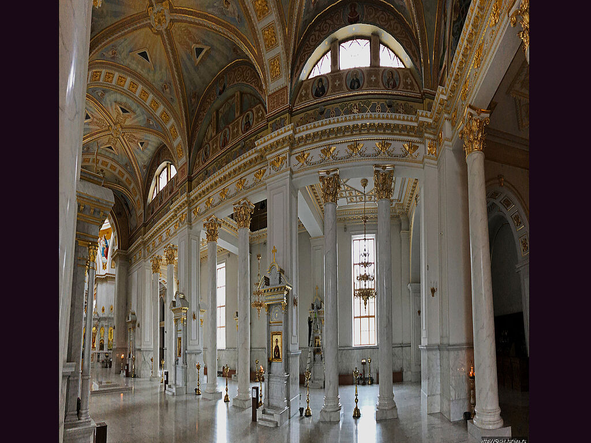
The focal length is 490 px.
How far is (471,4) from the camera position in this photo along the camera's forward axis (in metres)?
8.38

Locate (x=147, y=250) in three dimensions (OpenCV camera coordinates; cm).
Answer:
(-709, 140, 2364)

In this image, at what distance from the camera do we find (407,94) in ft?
41.8

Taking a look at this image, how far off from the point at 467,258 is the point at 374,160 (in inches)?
133

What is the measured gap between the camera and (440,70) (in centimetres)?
1203

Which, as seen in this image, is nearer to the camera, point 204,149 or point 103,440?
point 103,440

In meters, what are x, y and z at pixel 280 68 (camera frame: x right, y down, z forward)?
(-0.43, -4.27, 13.77)

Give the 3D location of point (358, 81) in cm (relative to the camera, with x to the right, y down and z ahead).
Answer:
(167, -372, 1307)

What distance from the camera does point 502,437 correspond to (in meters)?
8.00

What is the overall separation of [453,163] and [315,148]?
3.59m

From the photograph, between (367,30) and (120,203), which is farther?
(120,203)

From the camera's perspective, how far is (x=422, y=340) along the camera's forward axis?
11.7 metres

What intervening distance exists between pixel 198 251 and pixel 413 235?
791cm

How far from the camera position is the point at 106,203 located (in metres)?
7.27

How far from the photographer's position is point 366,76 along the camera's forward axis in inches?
513

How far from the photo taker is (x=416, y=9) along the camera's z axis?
12273 mm

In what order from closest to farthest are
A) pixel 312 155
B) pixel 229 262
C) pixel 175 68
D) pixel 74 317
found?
1. pixel 74 317
2. pixel 312 155
3. pixel 175 68
4. pixel 229 262

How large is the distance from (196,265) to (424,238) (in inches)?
346

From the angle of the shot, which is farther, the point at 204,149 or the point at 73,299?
the point at 204,149

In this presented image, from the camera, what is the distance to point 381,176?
1253 cm

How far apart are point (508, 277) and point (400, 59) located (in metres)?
7.16

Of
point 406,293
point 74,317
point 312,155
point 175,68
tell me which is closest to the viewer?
point 74,317

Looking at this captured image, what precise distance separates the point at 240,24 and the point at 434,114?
614 centimetres
